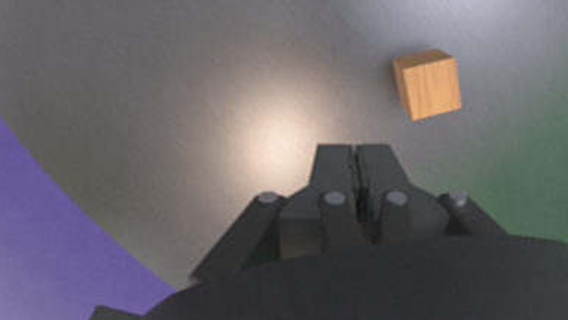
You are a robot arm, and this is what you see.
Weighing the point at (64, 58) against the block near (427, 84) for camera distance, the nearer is the block near (427, 84).
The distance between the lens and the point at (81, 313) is 170.6cm.
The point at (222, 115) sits 17.5cm from the camera.
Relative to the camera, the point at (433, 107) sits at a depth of 13.7cm.
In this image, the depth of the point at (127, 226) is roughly 22.3cm.
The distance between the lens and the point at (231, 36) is 15.5cm.
